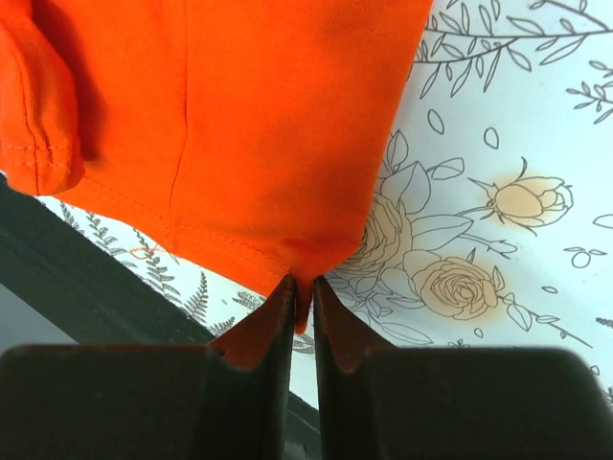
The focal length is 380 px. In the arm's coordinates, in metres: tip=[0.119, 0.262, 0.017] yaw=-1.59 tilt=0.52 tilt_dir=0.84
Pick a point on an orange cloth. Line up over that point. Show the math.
Orange cloth: at (222, 126)
Going straight down, the gripper lands at: (303, 282)
Error right in the image: about -0.030 m
Error up in the image: about 0.058 m
Image right, in the arm's axes = (cos(yaw), sin(yaw)) = (cos(-1.59), sin(-1.59)) = (-0.019, -1.000)
Image up, in the arm's axes = (-sin(yaw), cos(yaw)) = (1.000, -0.019)
Move = error right * image right + error up * image up = -0.030 * (-0.019, -1.000) + 0.058 * (1.000, -0.019) = (0.059, 0.029) m
Target = tip + move = (0.119, 0.262) + (0.059, 0.029) = (0.178, 0.291) m
Distance to move = sqrt(0.059^2 + 0.029^2) = 0.066 m
Lined up before the move (within 0.02 m)? 0.066 >= 0.02, so no
